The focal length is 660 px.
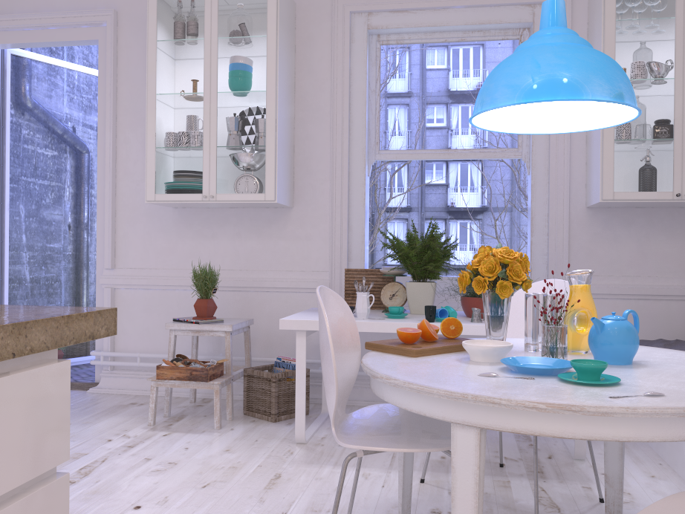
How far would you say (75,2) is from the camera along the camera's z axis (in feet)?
14.7

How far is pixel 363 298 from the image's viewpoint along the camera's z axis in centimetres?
327

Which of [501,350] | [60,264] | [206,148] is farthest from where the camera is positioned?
[60,264]

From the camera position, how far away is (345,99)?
417cm

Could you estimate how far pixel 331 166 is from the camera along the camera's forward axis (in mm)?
4168

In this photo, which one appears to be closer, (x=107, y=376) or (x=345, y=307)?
(x=345, y=307)

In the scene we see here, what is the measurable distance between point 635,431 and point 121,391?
145 inches

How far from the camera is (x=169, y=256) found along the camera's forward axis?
4.38 m

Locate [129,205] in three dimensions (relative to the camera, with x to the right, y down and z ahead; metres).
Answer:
(-1.42, -0.35, 4.42)

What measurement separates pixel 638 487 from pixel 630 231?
170 centimetres

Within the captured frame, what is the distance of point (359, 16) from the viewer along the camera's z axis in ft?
13.8

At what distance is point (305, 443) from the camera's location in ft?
10.7

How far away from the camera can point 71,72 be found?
5289 millimetres

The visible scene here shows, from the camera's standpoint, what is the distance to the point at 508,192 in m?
7.25

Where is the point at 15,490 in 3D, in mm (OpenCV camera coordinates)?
(-432, 309, 875)

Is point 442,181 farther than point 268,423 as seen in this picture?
Yes

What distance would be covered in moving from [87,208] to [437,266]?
128 inches

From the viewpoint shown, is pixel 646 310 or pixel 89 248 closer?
pixel 646 310

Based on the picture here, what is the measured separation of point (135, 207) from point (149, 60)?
0.99 metres

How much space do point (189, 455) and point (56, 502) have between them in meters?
2.21

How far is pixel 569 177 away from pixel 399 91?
1.20 metres

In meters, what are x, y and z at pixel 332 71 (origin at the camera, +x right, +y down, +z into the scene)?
(-0.06, -1.17, 4.17)

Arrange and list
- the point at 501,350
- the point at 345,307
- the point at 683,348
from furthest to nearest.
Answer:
the point at 683,348 > the point at 345,307 > the point at 501,350
